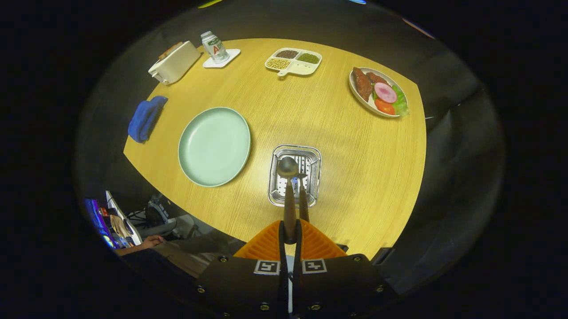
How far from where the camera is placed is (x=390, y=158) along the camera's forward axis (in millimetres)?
300

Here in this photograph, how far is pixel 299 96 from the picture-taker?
0.333 m

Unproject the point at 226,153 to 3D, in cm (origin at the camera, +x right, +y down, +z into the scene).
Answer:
(-14.2, -3.2, 31.9)

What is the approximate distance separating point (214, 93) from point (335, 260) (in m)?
0.493

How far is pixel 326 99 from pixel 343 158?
0.179 m

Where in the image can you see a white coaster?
[232,56]

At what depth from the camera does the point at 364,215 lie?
0.941 ft

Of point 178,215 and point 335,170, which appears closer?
point 335,170

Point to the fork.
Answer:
(302, 190)

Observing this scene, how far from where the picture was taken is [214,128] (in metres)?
0.326

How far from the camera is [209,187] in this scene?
31.3cm

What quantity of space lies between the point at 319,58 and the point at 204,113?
0.400 metres

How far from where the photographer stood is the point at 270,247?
0.092 m

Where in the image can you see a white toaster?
[174,62]

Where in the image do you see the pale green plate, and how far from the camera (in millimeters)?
[214,145], 323 millimeters

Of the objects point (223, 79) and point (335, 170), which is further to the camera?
point (223, 79)

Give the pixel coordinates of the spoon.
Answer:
(288, 169)

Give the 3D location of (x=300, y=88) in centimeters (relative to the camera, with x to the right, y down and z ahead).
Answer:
(3.4, -23.6, 33.7)

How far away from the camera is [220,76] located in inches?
14.09

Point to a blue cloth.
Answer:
[145, 118]

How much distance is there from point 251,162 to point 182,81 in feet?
1.690

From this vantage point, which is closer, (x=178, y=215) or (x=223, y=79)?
(x=223, y=79)

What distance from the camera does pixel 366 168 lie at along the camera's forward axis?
11.86 inches
